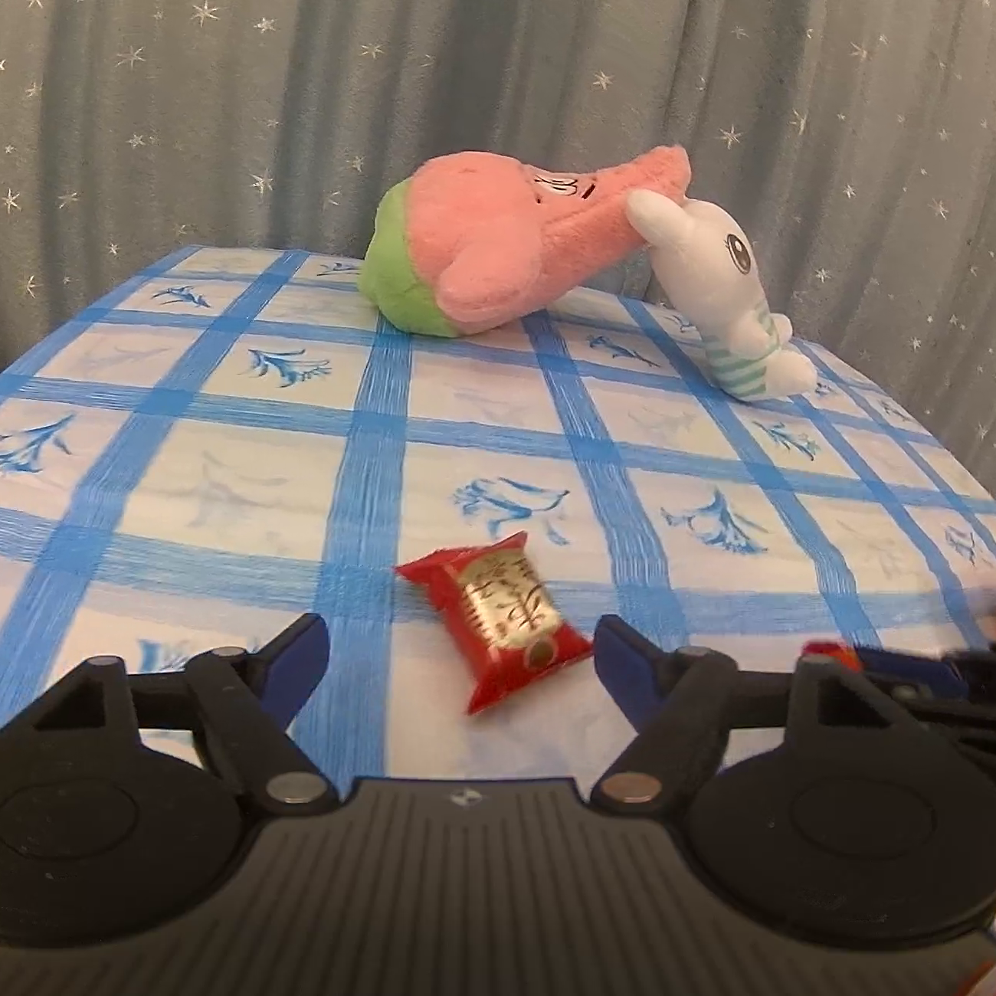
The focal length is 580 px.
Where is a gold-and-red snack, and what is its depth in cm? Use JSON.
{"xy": [502, 613], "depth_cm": 17.6}
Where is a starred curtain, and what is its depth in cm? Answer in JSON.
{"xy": [172, 115], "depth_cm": 46.0}
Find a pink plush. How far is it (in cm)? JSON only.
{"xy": [510, 237], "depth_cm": 32.2}
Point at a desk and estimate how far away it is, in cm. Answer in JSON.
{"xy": [172, 490], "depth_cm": 22.5}
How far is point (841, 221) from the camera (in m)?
0.577
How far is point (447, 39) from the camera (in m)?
0.469
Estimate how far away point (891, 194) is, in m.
0.539
